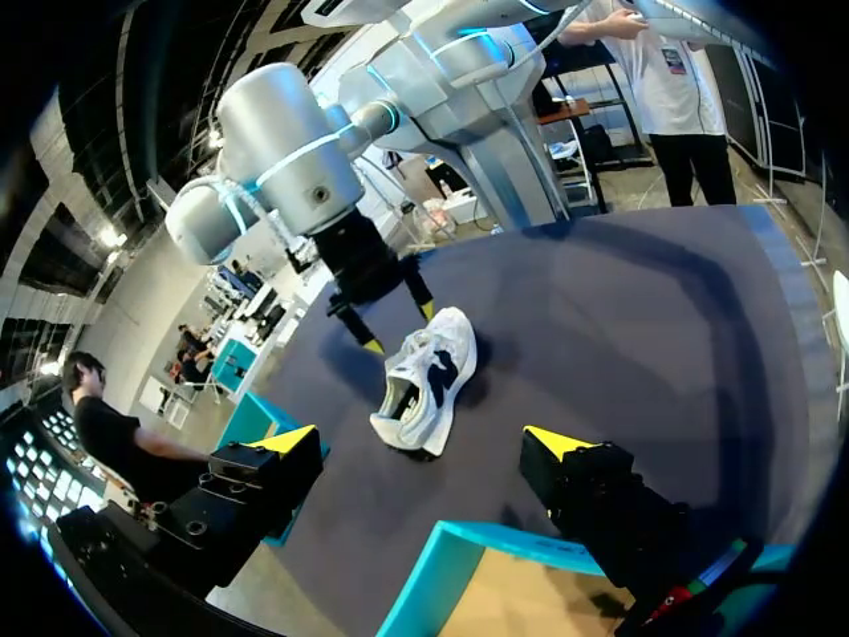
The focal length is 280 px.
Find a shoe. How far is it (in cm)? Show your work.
Pixel: (434, 364)
Endpoints: (386, 362), (458, 391)
Size in the image = √((458 - 386)² + (391 - 362)²) = 78 px
Actual size ≈ 13.0 cm
Depth = focal length × actual size / size in the image = 280 × 13.0 / 78 = 46.7 cm
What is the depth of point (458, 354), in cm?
47.9
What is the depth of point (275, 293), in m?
4.532
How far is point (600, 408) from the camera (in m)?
0.315
